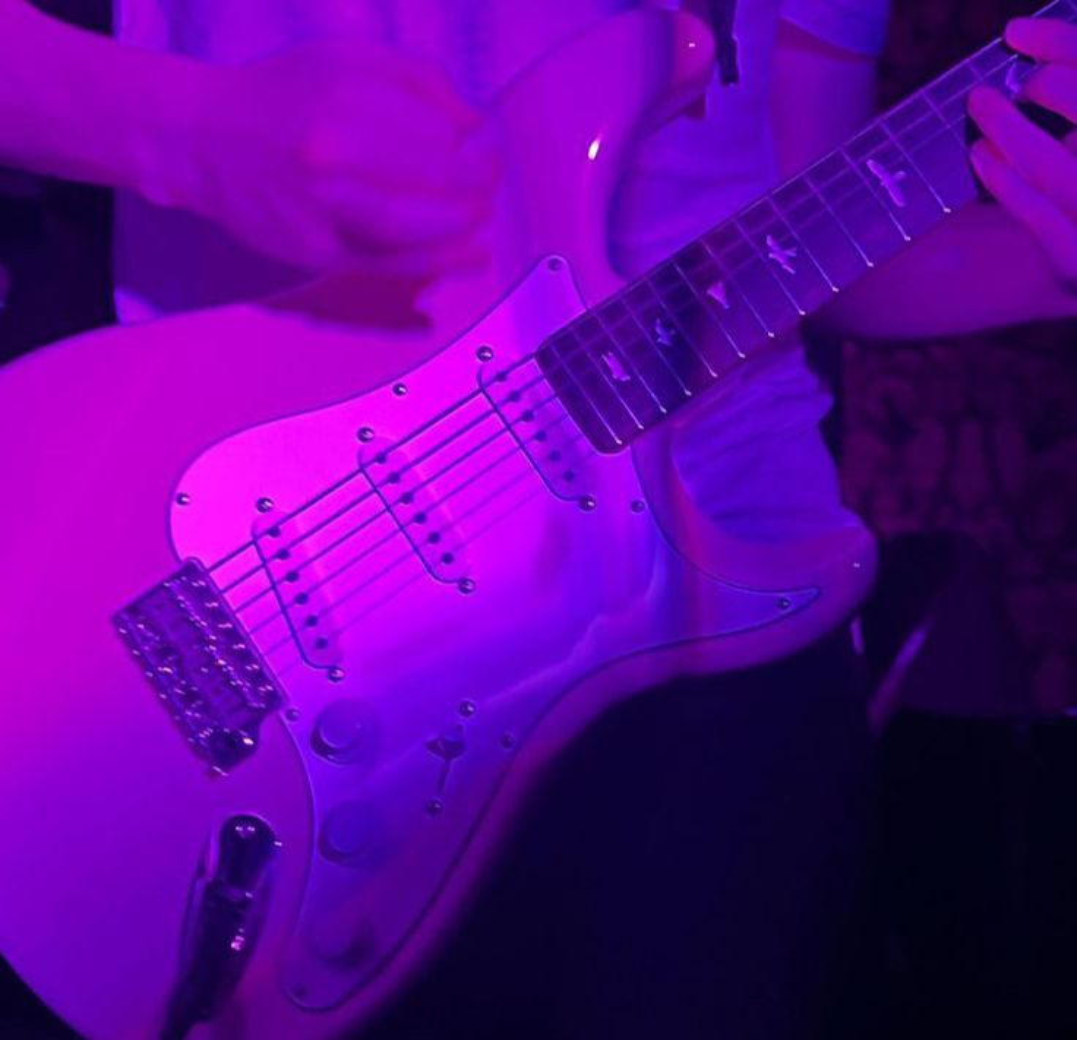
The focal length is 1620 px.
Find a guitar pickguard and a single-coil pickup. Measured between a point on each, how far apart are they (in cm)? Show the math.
Guitar pickguard: pixel (442, 616), depth: about 67.5 cm
Single-coil pickup: pixel (299, 584), depth: about 66.7 cm
Gap in the image plane: about 6.0 cm
Depth gap = 67.5 - 66.7 = 0.8 cm
Total distance = sqrt(gap in the image plane^2 + depth gap^2) = sqrt(6.0^2 + 0.8^2) = 6.1 cm
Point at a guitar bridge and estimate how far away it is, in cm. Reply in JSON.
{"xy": [201, 664], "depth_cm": 65.7}
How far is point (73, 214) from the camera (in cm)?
85.6
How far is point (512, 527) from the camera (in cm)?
68.2
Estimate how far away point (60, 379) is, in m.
0.68
